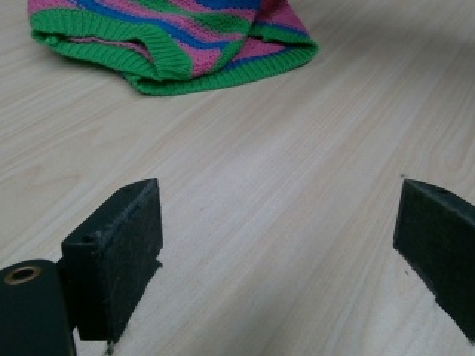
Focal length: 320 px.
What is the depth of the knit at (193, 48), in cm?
23.5
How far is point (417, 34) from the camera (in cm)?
29.4
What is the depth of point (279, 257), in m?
0.156
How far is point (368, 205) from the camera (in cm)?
17.8
